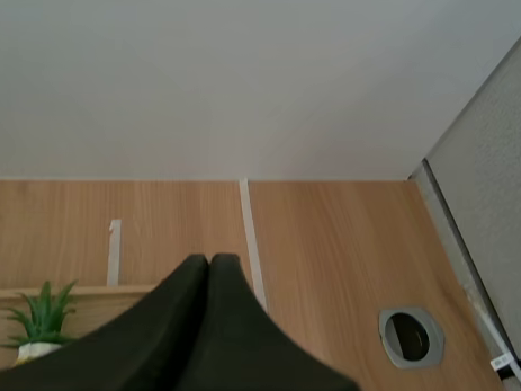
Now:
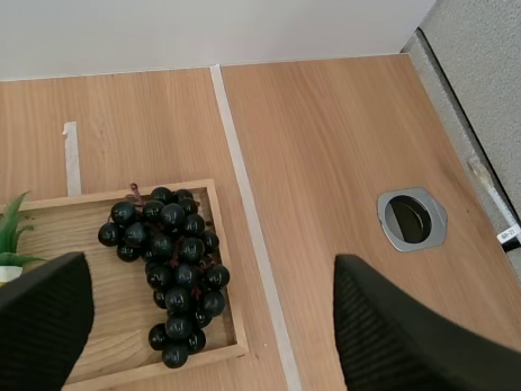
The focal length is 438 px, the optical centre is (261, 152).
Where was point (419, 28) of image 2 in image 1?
[425, 159]
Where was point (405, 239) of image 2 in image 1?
[404, 356]
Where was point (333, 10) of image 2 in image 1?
[348, 143]
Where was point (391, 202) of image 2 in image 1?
[392, 318]
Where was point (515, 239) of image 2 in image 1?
[509, 367]
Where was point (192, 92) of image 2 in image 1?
[222, 202]
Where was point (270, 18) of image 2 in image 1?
[294, 146]
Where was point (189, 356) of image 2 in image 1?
out of view
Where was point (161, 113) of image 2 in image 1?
[193, 218]
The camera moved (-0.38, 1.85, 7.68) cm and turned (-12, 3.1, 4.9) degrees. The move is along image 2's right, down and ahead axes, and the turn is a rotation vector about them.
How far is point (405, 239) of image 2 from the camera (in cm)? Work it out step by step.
Match in image 1: (404, 356)
Lens distortion: small
With the camera's turn undone = (404, 356) rotated by (12, -3.1, -4.9) degrees = (381, 240)
Parallax in x = 381 - 405 = -24 px
Pixels from centre = 381 - 261 = 120 px
Depth = (focal length × move right - pixels from centre × move ahead) / parallax = (438 × (-0.38) - 120 × 7.68) / (-24) = (-166.44 - 921.6) / (-24) = -1088.04 / (-24) = 45.3 cm
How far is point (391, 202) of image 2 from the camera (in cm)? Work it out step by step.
Match in image 1: (392, 318)
Lens distortion: small
With the camera's turn undone = (392, 318) rotated by (12, -3.1, -4.9) degrees = (370, 208)
Parallax in x = 370 - 391 = -21 px
Pixels from centre = 370 - 261 = 109 px
Depth = (focal length × move right - pixels from centre × move ahead) / parallax = (438 × (-0.38) - 109 × 7.68) / (-21) = (-166.44 - 837.12) / (-21) = -1003.56 / (-21) = 47.8 cm
